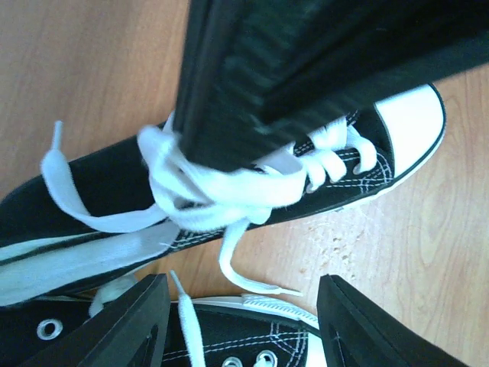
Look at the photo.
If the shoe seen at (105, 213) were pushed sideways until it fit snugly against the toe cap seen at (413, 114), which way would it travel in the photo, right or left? right
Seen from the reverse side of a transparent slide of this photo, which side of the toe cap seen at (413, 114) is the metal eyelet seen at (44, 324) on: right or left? right
